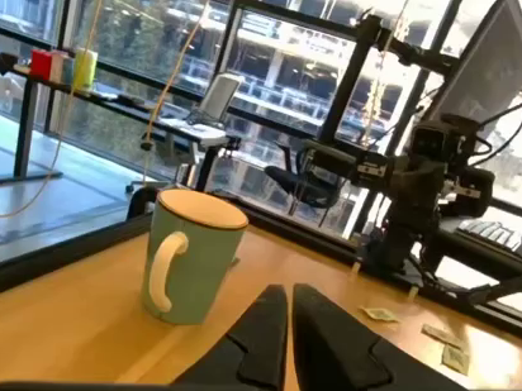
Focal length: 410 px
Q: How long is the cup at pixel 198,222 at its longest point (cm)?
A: about 13.7cm
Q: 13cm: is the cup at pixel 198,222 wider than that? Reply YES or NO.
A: NO
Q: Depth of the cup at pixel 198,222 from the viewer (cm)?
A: about 37.7cm
